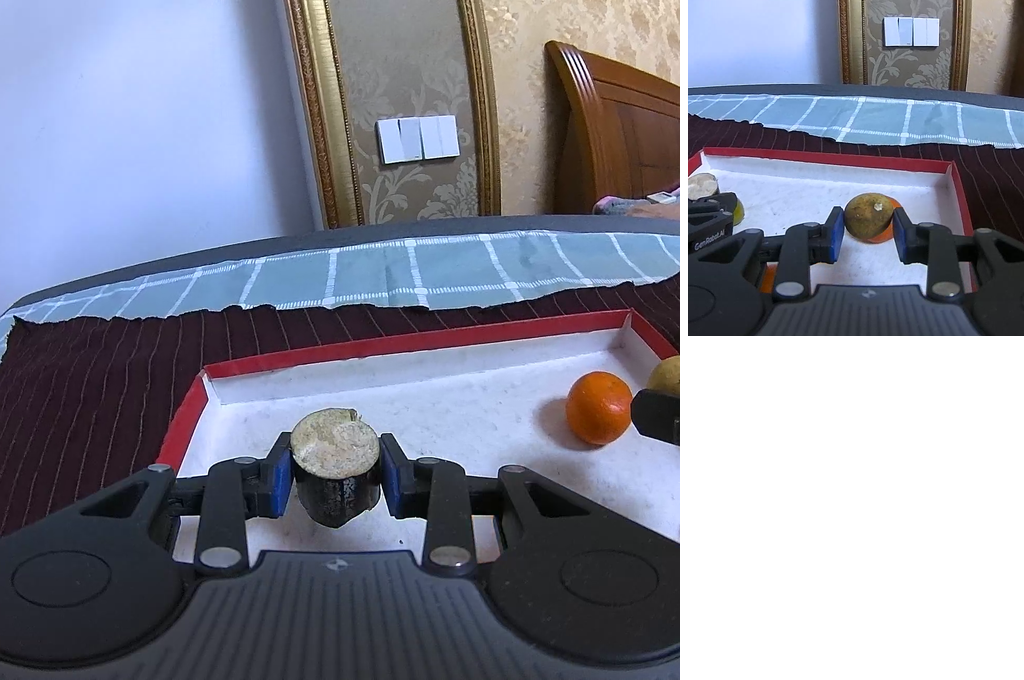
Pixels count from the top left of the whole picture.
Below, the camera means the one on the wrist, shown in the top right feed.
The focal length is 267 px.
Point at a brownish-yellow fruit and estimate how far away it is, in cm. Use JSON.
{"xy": [867, 219], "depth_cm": 13.3}
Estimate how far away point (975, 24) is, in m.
0.799
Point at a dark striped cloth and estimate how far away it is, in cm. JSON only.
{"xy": [1019, 185], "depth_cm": 28.1}
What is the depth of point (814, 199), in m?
0.276
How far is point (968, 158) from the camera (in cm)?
33.3
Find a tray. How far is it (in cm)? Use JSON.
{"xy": [959, 200], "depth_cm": 23.6}
